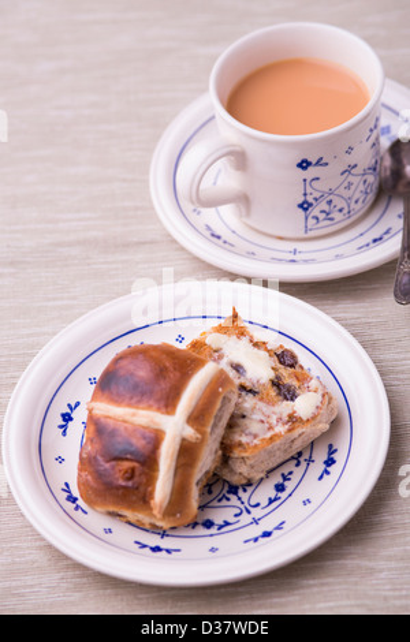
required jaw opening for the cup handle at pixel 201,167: 3.3 centimetres
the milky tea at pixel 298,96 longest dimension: 7.0 centimetres
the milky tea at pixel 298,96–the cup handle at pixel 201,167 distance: 6.9 centimetres
